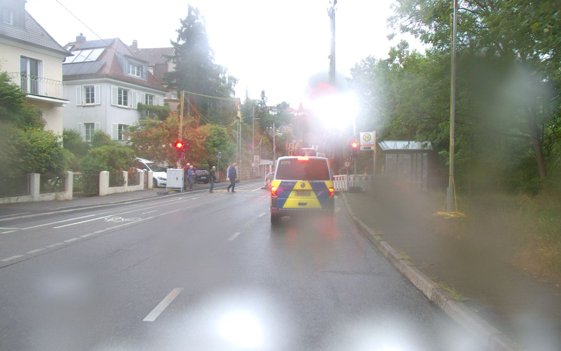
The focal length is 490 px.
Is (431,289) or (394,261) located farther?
(394,261)

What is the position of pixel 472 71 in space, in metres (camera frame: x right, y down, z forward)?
(7.11, -3.66, 17.88)

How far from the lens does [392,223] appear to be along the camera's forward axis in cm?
1327

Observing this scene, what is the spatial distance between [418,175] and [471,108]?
6577 millimetres

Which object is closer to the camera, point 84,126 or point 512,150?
point 512,150

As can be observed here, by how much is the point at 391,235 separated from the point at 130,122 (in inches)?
1484

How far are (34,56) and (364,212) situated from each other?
22920 mm

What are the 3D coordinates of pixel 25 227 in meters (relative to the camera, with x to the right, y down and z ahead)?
(-6.00, 1.17, 11.50)

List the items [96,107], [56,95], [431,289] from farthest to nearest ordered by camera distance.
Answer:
[96,107]
[56,95]
[431,289]

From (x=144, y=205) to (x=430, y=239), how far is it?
12.3 metres

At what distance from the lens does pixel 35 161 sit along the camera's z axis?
725 inches

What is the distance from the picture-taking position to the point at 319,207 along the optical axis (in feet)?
44.4

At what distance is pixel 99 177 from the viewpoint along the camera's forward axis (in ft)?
80.3

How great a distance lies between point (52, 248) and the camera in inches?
349

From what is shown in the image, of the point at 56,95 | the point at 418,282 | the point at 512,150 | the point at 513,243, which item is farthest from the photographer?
the point at 56,95

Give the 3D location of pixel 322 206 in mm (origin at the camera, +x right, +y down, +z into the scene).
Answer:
(1165, 813, 13537)

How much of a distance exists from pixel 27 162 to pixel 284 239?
1208 cm

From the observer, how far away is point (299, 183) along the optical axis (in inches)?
534

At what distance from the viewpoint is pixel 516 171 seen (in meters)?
21.4

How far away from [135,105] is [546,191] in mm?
35692

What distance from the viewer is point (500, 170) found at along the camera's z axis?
22.1 metres

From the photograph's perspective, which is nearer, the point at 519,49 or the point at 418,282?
the point at 418,282

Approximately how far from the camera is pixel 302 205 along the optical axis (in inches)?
533
